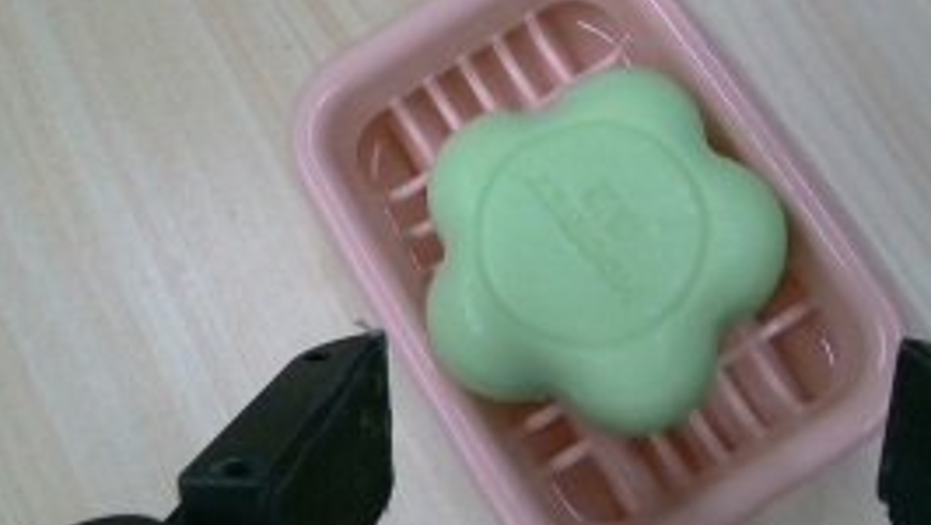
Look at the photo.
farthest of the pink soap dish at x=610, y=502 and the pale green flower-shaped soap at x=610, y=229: pink soap dish
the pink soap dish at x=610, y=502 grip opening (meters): 0.084
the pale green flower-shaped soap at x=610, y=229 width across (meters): 0.061
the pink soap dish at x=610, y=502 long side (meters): 0.119
